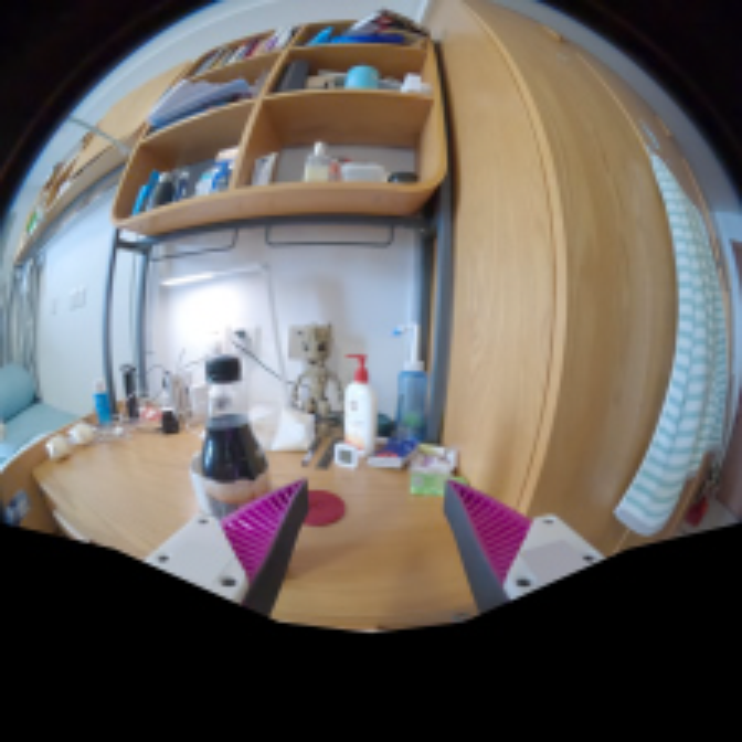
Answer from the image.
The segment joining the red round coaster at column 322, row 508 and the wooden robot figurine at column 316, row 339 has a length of 35.6cm.
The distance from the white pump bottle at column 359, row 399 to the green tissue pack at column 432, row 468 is 18.9cm.
